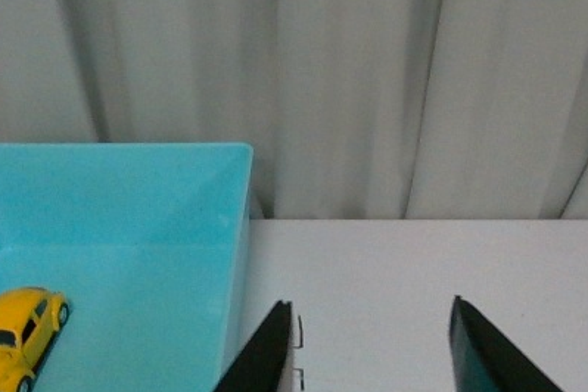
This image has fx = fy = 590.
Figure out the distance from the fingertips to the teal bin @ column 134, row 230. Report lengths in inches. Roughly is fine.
17 inches
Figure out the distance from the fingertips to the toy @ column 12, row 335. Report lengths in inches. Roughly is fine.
14 inches
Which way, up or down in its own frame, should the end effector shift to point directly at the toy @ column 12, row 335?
down
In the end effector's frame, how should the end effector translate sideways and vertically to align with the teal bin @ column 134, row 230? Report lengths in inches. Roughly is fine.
left: 6 inches, then down: 9 inches
